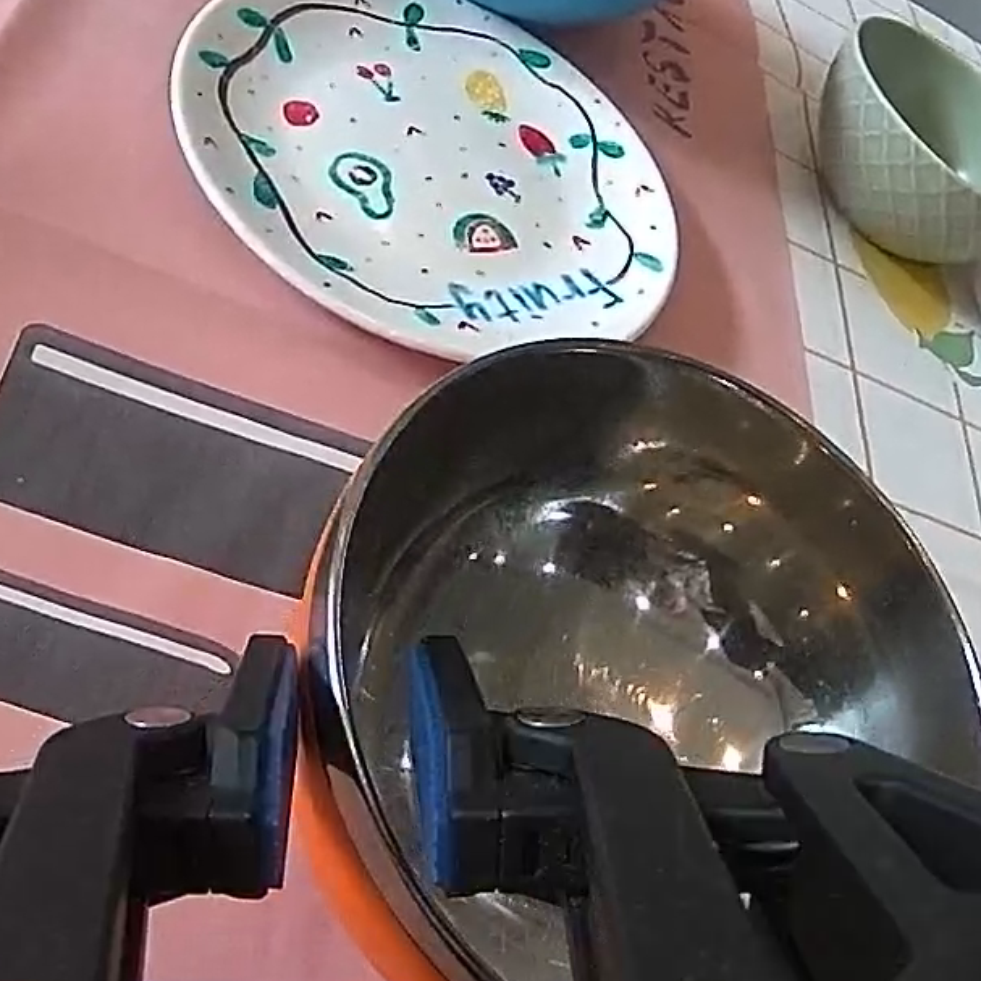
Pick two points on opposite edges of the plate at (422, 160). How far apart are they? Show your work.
Physical size ~ 14.4 cm
Opposite edges: (176, 44), (670, 291)
Size in the image = sqrt((670 - 176)**2 + (291 - 44)**2) = 552 px
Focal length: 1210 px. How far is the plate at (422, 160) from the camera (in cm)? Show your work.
Depth = focal length * physical size / size in the image = 1210 * 14.4 / 552 = 31.6 cm
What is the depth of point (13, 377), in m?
0.238
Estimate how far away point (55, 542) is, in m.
0.220
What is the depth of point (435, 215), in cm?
30.5
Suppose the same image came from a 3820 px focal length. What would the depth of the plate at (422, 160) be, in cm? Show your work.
Depth = focal length * physical size / size in the image = 3820 * 14.4 / 552 = 99.7 cm
